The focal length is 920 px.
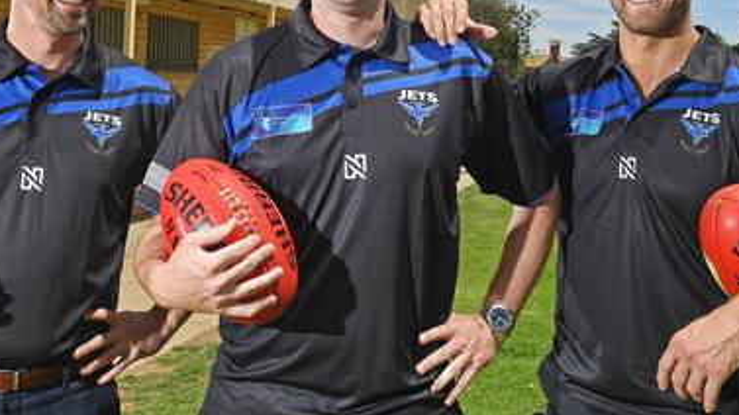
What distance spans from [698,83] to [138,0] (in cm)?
1158

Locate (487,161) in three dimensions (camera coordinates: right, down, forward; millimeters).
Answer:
(347, -137, 2737)

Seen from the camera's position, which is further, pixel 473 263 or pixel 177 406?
pixel 473 263

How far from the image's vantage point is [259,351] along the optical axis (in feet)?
7.96

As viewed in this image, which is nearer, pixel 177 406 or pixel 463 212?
pixel 177 406

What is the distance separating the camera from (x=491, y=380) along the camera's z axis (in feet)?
21.3

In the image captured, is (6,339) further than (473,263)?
No

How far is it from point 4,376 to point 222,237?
3.47ft

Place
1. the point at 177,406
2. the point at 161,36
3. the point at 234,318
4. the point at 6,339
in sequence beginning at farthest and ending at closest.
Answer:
the point at 161,36 → the point at 177,406 → the point at 6,339 → the point at 234,318

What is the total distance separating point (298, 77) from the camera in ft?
8.15

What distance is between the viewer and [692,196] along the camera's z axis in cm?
273

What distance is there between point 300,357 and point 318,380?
7 cm

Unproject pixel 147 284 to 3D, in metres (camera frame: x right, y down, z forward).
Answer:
(-0.56, 0.20, 2.35)

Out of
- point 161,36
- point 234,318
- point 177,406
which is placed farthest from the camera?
point 161,36

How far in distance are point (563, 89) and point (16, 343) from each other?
6.12 feet

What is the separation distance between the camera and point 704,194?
2.72 metres

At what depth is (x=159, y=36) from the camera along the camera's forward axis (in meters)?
14.5

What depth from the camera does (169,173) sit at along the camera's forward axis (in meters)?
2.47

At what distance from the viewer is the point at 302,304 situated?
2.39 m

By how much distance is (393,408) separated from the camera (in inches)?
95.1

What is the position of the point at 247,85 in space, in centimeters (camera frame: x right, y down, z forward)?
(-33, -33, 247)

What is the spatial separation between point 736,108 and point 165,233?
5.49 ft

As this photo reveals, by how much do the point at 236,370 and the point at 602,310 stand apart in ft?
3.74
